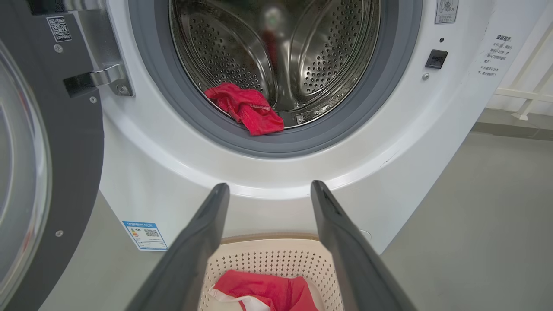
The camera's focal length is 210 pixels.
Question: Compare the spot at pixel (156,39) with the spot at pixel (127,188): which one is closer to the camera? Format: JSON
Answer: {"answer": "spot at pixel (156,39)"}

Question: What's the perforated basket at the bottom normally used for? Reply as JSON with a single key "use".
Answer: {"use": "holding and carrying laundry"}

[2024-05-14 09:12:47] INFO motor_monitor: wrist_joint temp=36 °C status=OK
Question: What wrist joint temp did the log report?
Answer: 36 °C

Question: Which has the larger distance to the camera, the spot at pixel (85,103) or the spot at pixel (380,79)? Format: JSON
Answer: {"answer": "spot at pixel (380,79)"}

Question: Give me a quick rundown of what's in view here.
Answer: The gripper is facing an open front-loading washing machine with a red cloth at the edge of its drum. Below it, a light-colored basket holds more red and white fabric. The floor around the machine is plain gray.

Question: Relative to the camera, is the washing machine door near (65,151) nearer than the spot at pixel (392,69)? Format: JSON
Answer: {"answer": true}

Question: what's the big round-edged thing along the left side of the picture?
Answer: the open washing machine door

